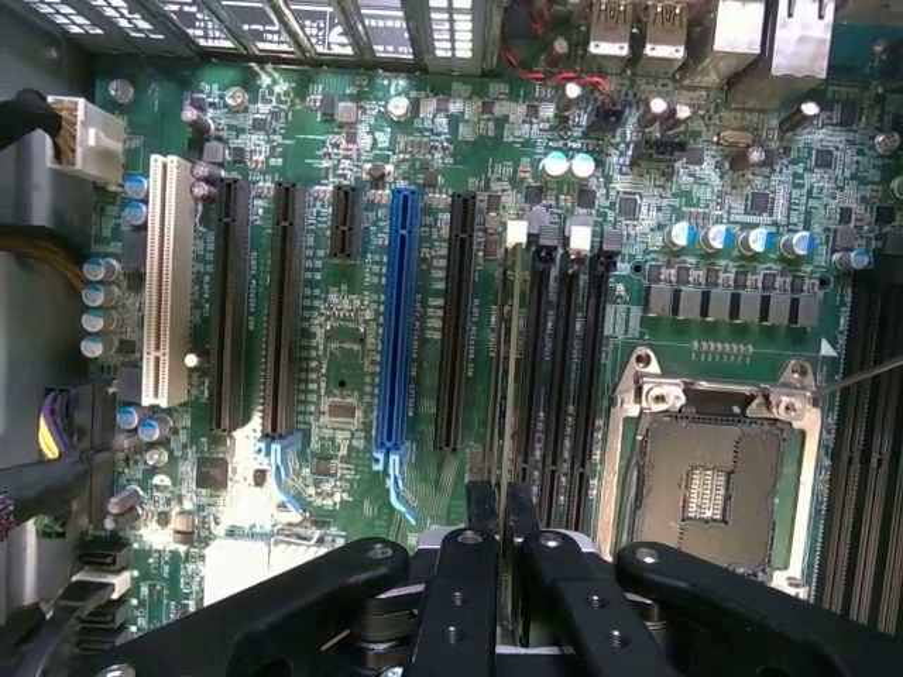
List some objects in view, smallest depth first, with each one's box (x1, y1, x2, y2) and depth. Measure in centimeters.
white power connector: [47, 96, 126, 185]; 17.8 cm
green computer motherboard: [97, 62, 897, 632]; 18.6 cm

